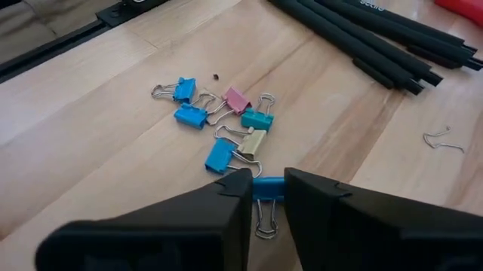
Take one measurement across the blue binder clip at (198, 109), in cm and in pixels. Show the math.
Physical size: about 1.4 cm
Edges: (183, 103), (208, 113)
Size in the image = sqrt((208 - 183)^2 + (113 - 103)^2) = 27 px
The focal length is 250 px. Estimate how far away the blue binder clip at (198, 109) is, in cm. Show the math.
Distance = focal length * physical size / size in the image = 250 * 1.4 / 27 = 13.0 cm
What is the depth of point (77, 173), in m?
0.111
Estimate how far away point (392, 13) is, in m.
0.173
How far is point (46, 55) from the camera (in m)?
0.151
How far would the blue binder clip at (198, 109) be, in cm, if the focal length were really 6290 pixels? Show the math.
Distance = focal length * physical size / size in the image = 6290 * 1.4 / 27 = 326.1 cm
